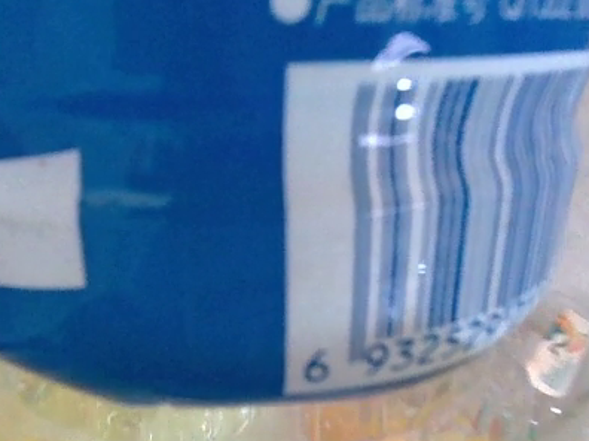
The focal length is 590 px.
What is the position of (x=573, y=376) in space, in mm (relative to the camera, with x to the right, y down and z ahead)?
(211, 119, 462)

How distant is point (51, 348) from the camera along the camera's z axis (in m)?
0.07

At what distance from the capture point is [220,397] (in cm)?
6.4

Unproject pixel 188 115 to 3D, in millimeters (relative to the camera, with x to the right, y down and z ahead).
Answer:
(-11, -11, 61)

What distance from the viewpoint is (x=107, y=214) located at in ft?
0.20

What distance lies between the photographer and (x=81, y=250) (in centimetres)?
6.3

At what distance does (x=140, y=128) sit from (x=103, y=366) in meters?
0.03

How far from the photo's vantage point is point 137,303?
0.06m

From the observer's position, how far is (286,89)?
0.07 metres

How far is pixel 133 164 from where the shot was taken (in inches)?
2.41

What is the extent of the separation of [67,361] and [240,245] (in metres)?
0.03

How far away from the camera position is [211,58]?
0.201 ft

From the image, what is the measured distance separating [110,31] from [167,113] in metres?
0.01

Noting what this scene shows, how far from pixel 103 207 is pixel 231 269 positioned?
1.6cm

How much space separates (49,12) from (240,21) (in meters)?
0.02

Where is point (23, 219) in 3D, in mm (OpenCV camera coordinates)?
(-33, 0, 67)

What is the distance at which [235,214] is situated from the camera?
6.2 cm
